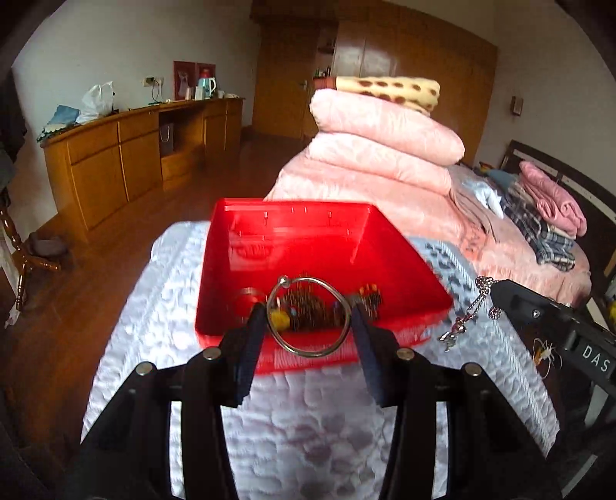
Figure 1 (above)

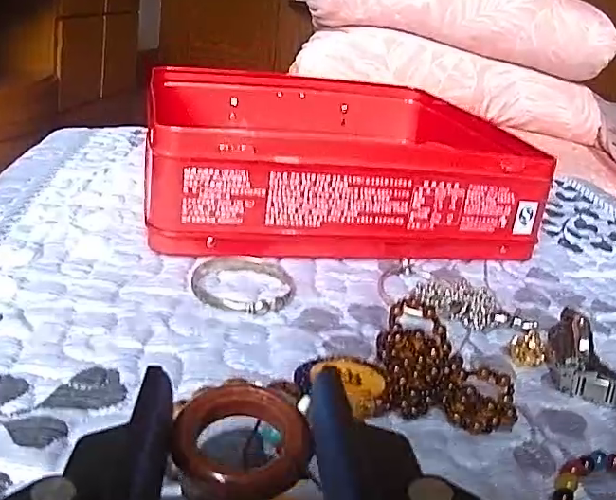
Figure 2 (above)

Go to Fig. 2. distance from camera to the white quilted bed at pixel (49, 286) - 25.2 cm.
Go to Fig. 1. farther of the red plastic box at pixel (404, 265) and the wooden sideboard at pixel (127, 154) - The wooden sideboard.
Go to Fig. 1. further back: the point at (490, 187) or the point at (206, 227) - The point at (490, 187).
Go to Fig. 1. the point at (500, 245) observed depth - 70.5 cm.
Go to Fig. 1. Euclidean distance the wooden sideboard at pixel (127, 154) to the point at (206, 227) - 133.9 cm.
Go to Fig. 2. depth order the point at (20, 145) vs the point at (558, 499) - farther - The point at (20, 145).
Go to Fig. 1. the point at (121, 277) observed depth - 86.4 cm.
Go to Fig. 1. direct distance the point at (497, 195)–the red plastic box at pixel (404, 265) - 127.0 cm.
